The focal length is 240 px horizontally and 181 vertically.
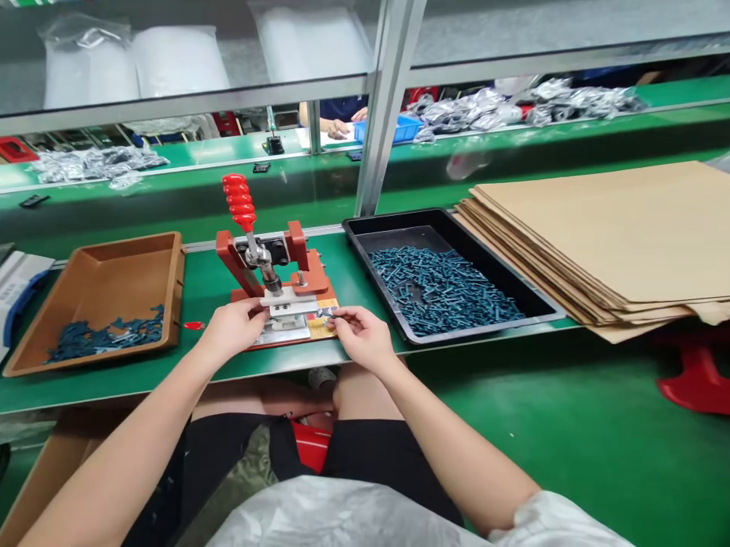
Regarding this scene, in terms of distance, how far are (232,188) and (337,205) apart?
1.071 meters

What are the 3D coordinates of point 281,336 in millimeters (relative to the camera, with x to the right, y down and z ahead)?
(-143, 146, 390)

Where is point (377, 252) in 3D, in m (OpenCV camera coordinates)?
(0.022, -0.063, 0.565)

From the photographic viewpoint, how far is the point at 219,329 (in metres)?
0.277

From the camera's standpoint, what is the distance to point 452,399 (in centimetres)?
112.8

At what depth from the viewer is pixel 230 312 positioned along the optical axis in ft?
0.966

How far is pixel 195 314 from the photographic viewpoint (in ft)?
1.364

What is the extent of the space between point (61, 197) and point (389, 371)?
4.404ft

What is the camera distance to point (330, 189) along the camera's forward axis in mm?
1138

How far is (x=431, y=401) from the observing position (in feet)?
1.131

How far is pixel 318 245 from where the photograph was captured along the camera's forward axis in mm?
572

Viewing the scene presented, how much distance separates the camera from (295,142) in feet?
3.428

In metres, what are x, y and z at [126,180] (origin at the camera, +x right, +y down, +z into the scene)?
(-0.906, -0.482, 0.718)

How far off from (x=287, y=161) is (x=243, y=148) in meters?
2.695

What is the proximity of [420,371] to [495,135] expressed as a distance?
4.645 ft

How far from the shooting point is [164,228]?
2.869 feet

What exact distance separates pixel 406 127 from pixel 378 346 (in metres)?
1.185
